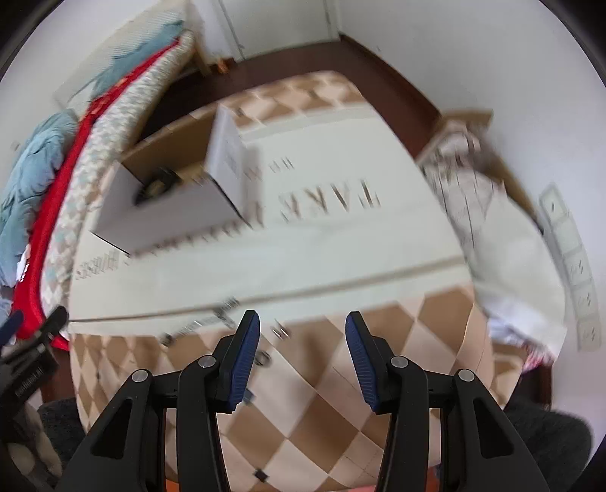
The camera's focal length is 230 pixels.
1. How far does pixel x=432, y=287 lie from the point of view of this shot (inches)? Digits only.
7.0
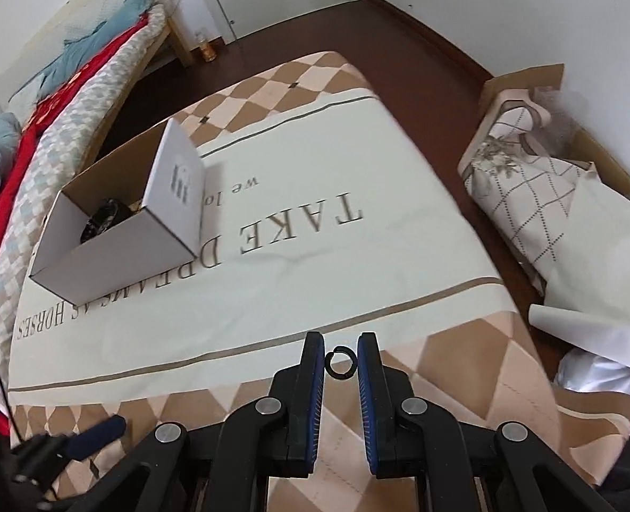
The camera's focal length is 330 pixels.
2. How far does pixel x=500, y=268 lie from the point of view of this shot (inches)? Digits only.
23.1
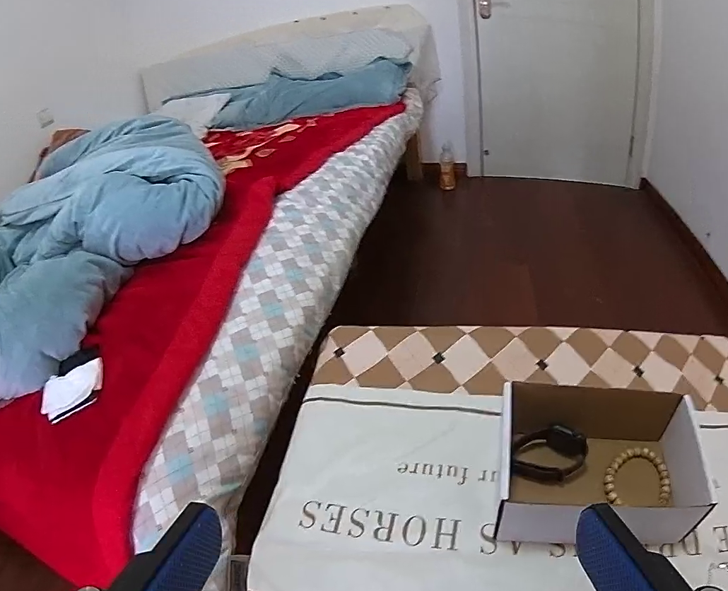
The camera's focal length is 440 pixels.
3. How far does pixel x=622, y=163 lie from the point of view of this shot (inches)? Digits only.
76.0
